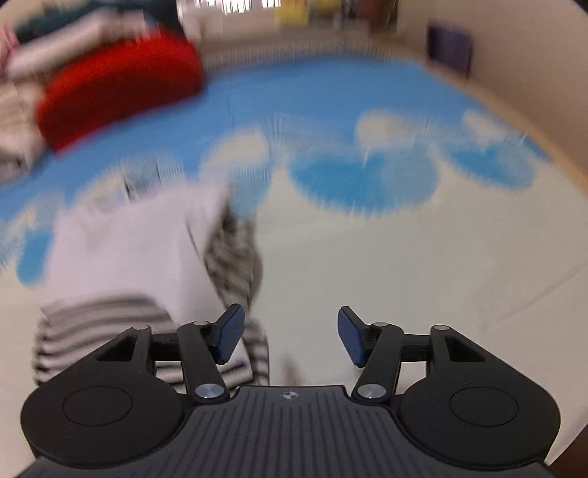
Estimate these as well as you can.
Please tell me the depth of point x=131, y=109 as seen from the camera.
About 0.68 m from the camera.
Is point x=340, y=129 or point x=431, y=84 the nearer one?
Should be point x=340, y=129.
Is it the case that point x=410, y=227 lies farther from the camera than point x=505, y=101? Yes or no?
No
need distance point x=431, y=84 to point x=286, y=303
Roughly 0.92 m.
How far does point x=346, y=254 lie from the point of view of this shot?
The depth is 0.32 m.
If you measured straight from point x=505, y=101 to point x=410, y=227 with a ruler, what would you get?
About 1.06 m apart.
